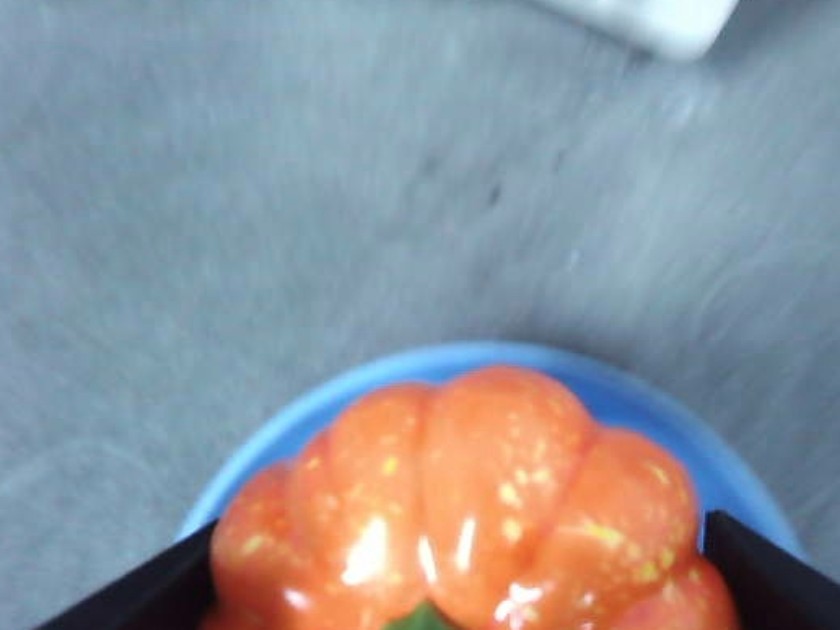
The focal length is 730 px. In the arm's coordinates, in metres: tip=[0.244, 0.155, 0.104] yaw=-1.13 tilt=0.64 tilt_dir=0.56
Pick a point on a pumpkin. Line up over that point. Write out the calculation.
Pumpkin: pixel (471, 531)
Spot straight below the gripper: (473, 540)
Error right in the picture: about 0.002 m
Error up in the picture: about 0.000 m
Picture right, in the arm's axes = (cos(yaw), sin(yaw)) = (cos(-1.13), sin(-1.13)) = (0.427, -0.904)
Picture up, in the arm's axes = (-sin(yaw), cos(yaw)) = (0.904, 0.427)
Move = error right * picture right + error up * picture up = 0.002 * (0.427, -0.904) + 0.000 * (0.904, 0.427) = (0.001, -0.002) m
New position = tip + move = (0.244, 0.155) + (0.001, -0.002) = (0.245, 0.153) m
Distance to move = sqrt(0.001^2 + (-0.002)^2) = 0.002 m
Lined up before moving (within 0.02 m)? 0.002 < 0.02, so yes
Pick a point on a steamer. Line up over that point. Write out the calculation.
Steamer: pixel (634, 8)
Spot straight below the gripper: (473, 540)
Error right in the picture: about 0.040 m
Error up in the picture: about 0.143 m
Picture right, in the arm's axes = (cos(yaw), sin(yaw)) = (cos(-1.13), sin(-1.13)) = (0.427, -0.904)
Picture up, in the arm's axes = (-sin(yaw), cos(yaw)) = (0.904, 0.427)
Move = error right * picture right + error up * picture up = 0.040 * (0.427, -0.904) + 0.143 * (0.904, 0.427) = (0.146, 0.025) m
New position = tip + move = (0.244, 0.155) + (0.146, 0.025) = (0.390, 0.180) m
Distance to move = sqrt(0.146^2 + 0.025^2) = 0.148 m
Lined up before moving (within 0.02 m)? 0.148 >= 0.02, so no
